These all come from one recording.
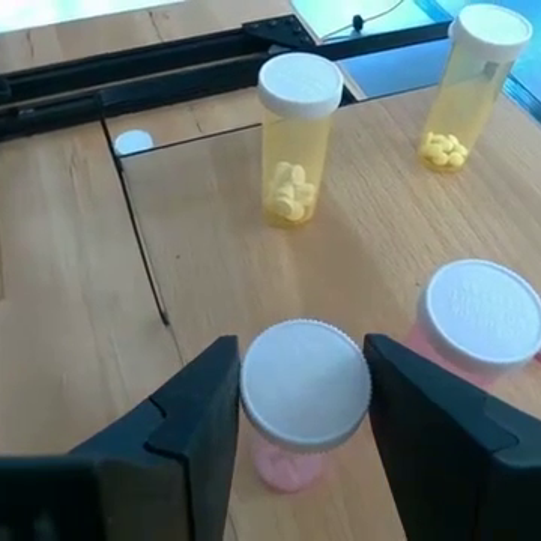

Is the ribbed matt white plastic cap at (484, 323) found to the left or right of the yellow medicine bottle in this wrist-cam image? right
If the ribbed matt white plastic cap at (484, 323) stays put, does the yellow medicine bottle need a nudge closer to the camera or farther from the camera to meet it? closer
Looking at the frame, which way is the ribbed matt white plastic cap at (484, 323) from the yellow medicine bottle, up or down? down
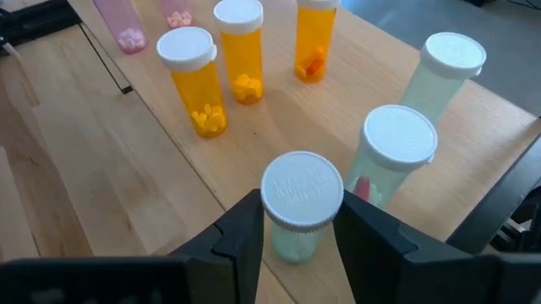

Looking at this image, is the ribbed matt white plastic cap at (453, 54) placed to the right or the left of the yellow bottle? right
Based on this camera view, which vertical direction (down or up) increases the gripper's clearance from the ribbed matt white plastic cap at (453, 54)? down
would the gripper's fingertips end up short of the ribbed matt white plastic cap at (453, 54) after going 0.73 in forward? yes
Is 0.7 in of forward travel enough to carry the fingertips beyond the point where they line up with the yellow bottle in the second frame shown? no
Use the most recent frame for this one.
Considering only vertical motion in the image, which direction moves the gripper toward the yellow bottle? up
